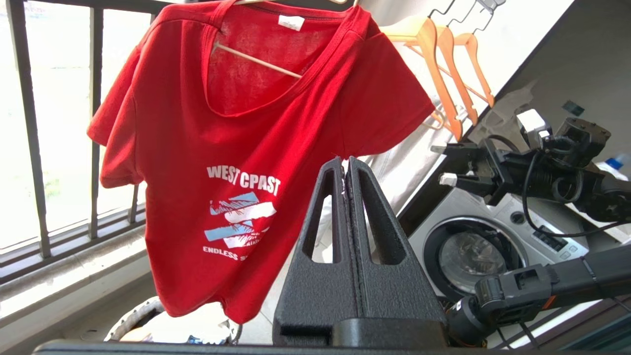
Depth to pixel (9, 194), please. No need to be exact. About 77 cm.
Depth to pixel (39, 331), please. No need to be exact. About 100 cm.
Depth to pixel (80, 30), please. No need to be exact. About 67 cm.
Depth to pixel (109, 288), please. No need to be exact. About 114 cm.
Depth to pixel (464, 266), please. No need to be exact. About 149 cm.
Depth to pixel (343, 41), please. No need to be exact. About 41 cm.
